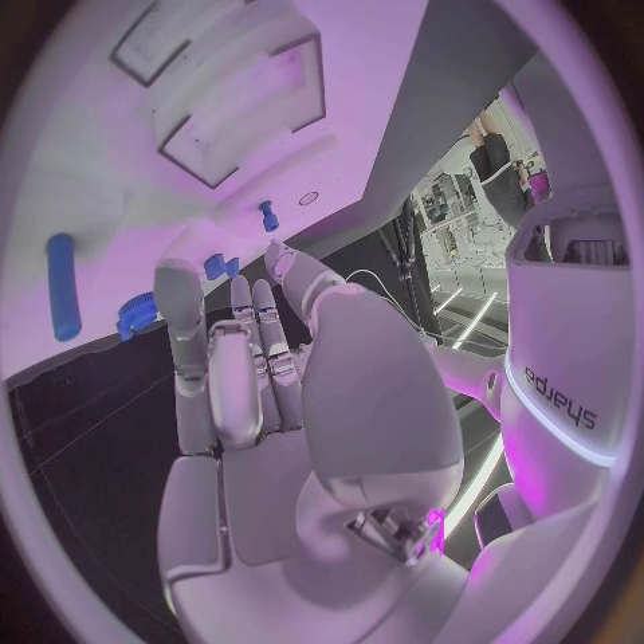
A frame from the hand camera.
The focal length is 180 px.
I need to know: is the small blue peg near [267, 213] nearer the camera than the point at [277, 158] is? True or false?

False.

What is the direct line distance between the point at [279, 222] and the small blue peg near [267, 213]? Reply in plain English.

I'd say 5.4 centimeters.

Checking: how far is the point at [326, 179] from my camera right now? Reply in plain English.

Close to 15.1 centimeters.

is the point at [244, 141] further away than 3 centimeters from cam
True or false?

True.

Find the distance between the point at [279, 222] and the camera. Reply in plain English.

The point at [279, 222] sits about 18.8 centimeters away.

